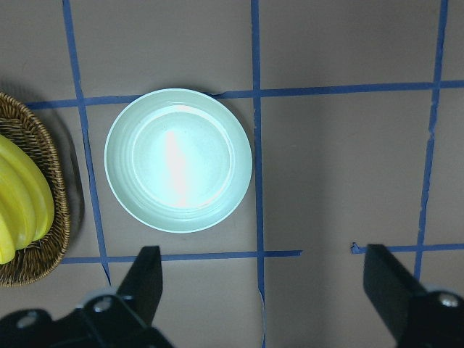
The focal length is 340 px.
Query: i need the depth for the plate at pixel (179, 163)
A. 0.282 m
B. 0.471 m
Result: B
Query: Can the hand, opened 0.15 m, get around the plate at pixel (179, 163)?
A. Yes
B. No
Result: B
